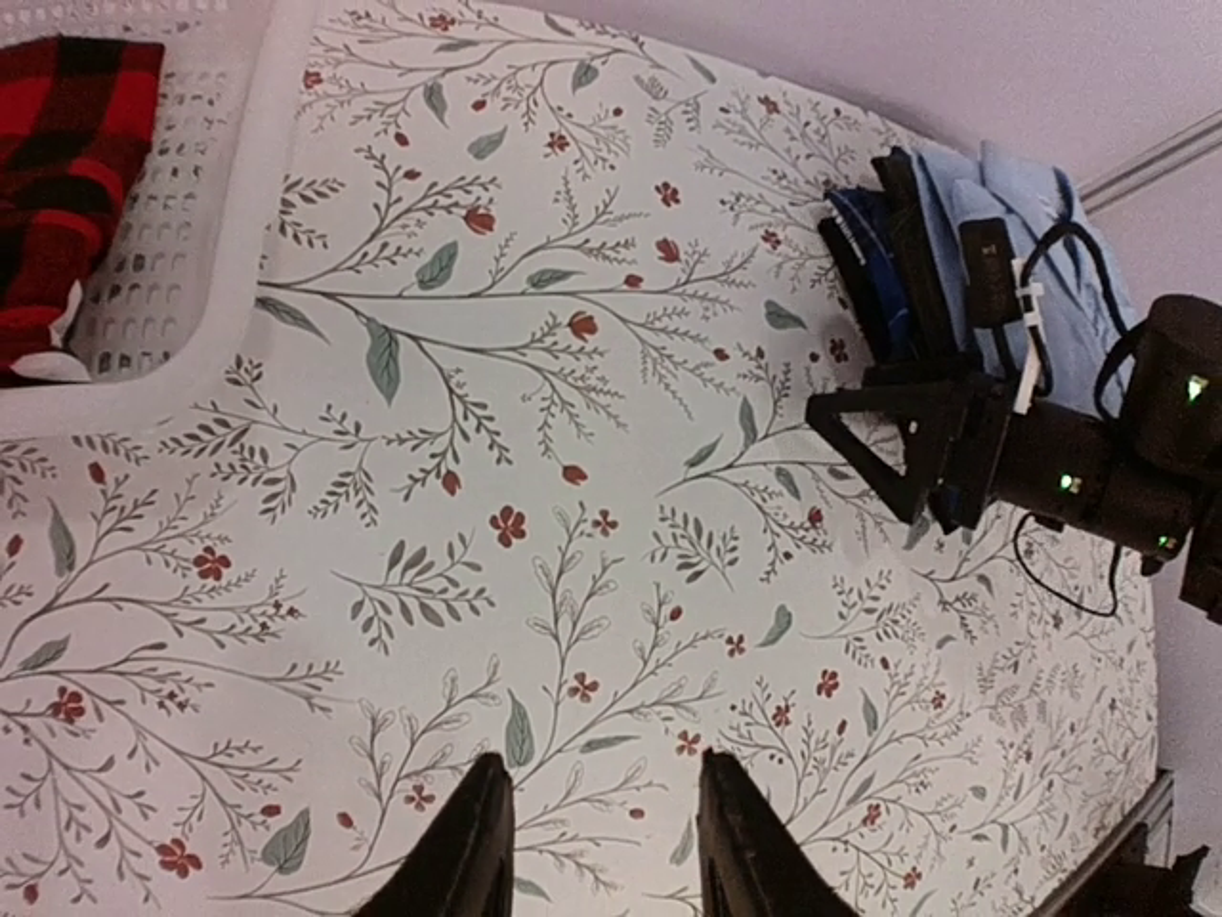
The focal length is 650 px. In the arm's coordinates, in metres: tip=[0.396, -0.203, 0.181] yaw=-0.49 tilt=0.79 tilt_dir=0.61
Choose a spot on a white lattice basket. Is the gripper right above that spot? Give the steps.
White lattice basket: at (159, 329)
Spot straight below the gripper: (427, 670)
Error right in the picture ~ -0.129 m
Error up in the picture ~ 0.133 m
Picture right, in the arm's axes = (cos(yaw), sin(yaw)) = (cos(-0.49), sin(-0.49)) = (0.882, -0.471)
Picture up, in the arm's axes = (-sin(yaw), cos(yaw)) = (0.471, 0.882)
Move = error right * picture right + error up * picture up = -0.129 * (0.882, -0.471) + 0.133 * (0.471, 0.882) = (-0.051, 0.178) m
Target = tip + move = (0.396, -0.203) + (-0.051, 0.178) = (0.345, -0.025) m
Distance to move = sqrt((-0.051)**2 + 0.178**2) = 0.185 m
Lined up (within 0.02 m)? 0.185 >= 0.02, so no
